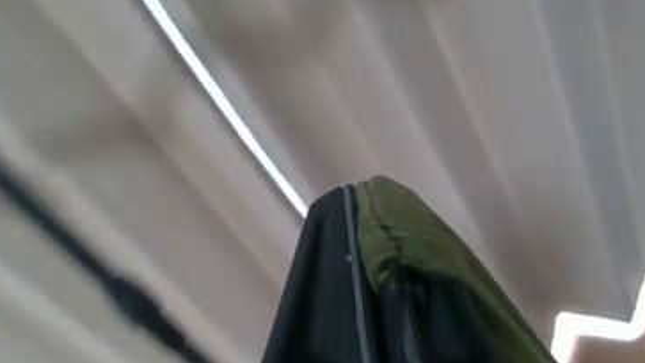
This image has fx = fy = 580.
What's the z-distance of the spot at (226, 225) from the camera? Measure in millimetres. 869 mm.
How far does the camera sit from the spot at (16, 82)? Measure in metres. Roughly 0.66 m from the viewpoint.
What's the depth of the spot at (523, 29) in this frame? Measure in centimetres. 72 cm.
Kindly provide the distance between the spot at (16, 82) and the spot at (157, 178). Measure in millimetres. 205 mm or so.
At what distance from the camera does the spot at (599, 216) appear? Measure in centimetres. 91 cm from the camera.
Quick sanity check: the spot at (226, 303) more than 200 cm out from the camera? no
